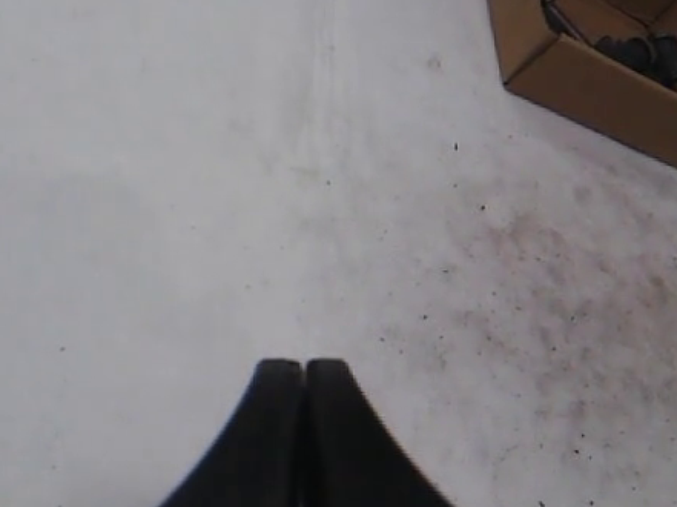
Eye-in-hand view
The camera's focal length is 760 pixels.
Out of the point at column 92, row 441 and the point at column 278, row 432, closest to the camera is the point at column 278, row 432.
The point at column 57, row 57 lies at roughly 9.8 in from the camera.
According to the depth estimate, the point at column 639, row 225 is 15.5 in from the camera.
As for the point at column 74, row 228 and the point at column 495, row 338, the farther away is the point at column 495, row 338.
